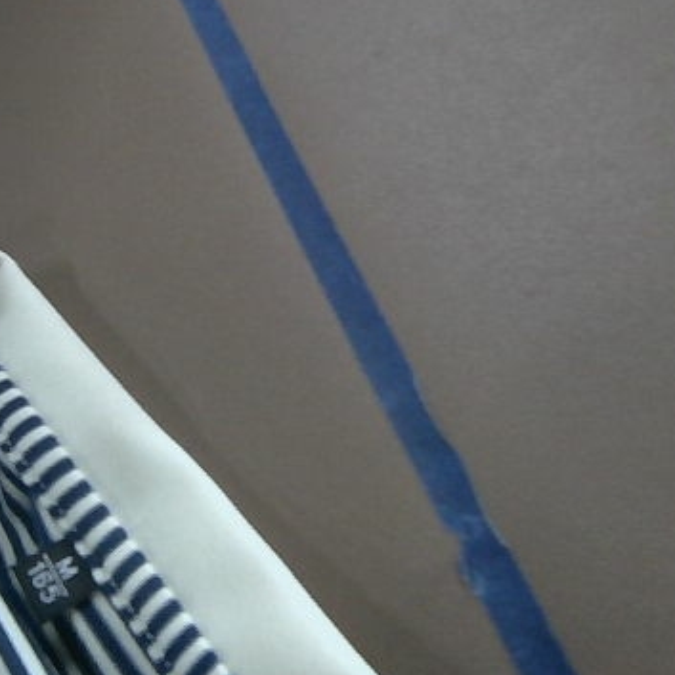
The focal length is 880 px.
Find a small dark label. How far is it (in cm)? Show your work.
Location: (56, 580)
Opposite edges: (40, 551), (69, 609)
Span in pixels = sqrt((69 - 40)^2 + (609 - 551)^2) = 65 px
Real span ≈ 1.3 cm
Distance = focal length * real span / span in pixels = 880 * 1.3 / 65 = 17.6 cm
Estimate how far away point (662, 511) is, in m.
0.181
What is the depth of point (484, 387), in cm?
20.0
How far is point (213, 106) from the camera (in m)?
0.252
